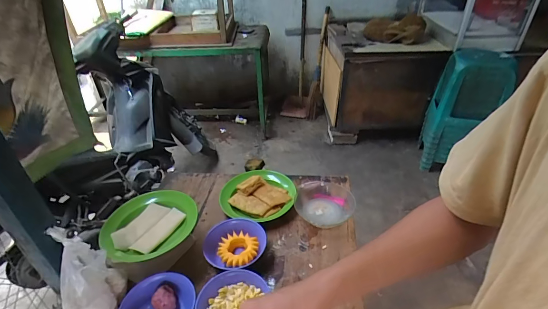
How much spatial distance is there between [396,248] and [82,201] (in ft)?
6.048

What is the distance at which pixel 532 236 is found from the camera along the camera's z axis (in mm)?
233

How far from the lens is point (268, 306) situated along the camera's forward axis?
1.078 ft

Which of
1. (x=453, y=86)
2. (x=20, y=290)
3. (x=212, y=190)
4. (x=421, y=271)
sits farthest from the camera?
(x=453, y=86)

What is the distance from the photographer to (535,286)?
22.6cm

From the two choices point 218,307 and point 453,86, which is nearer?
point 218,307

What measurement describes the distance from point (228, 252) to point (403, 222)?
1.595 ft

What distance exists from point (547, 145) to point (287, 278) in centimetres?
59.3

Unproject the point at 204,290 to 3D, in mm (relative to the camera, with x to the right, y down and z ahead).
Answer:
(-149, 292, 683)

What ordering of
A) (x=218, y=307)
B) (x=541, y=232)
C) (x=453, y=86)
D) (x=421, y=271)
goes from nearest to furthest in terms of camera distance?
(x=541, y=232)
(x=421, y=271)
(x=218, y=307)
(x=453, y=86)

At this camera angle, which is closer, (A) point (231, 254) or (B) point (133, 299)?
(B) point (133, 299)

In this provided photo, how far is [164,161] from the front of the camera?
2.565 meters

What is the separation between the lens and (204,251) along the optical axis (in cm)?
79.4

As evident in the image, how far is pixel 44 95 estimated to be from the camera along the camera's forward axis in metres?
1.432

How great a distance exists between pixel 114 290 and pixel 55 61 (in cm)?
122.0

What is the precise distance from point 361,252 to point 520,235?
165 millimetres

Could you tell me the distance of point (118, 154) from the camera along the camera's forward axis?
2.217 m

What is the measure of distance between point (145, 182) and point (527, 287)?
2.270 m

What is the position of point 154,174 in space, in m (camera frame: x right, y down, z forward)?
(-0.898, 0.152, 2.378)

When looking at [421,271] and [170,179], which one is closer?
[421,271]

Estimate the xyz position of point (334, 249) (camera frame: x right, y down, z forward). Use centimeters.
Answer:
(15.2, 23.9, 79.6)

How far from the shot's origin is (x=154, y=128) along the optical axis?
2611 millimetres

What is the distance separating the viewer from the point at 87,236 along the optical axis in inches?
68.57
